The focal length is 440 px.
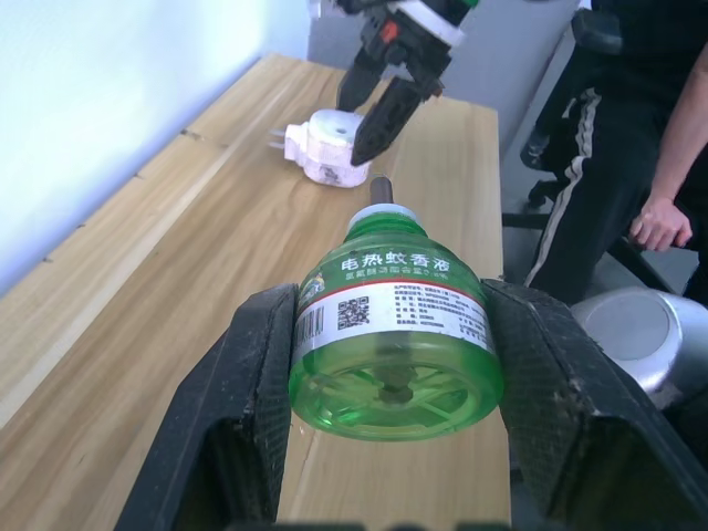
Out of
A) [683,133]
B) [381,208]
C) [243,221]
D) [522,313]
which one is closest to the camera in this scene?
[522,313]

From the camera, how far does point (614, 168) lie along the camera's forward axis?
2.694 ft

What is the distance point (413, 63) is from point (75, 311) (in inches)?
9.62

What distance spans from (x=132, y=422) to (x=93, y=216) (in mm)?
151

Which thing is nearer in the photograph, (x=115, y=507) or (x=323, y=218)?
(x=115, y=507)

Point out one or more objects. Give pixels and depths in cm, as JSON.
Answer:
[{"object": "green bottle", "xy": [392, 332], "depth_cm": 7.0}]

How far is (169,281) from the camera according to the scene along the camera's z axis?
25.8 centimetres

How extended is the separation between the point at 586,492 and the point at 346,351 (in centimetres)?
4.1

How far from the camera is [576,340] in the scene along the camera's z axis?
0.219ft

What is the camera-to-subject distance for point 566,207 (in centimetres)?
85.5

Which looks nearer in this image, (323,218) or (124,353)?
(124,353)

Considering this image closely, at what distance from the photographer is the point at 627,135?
0.85m

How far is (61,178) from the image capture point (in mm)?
269

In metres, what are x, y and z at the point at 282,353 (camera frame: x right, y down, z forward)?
(-0.012, 0.015, 0.076)

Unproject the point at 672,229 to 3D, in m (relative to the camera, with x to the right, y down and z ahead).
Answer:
(0.629, -0.071, 0.851)

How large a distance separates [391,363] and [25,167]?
267mm

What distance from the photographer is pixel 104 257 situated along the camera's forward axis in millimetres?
261

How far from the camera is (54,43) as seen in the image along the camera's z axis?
241 millimetres
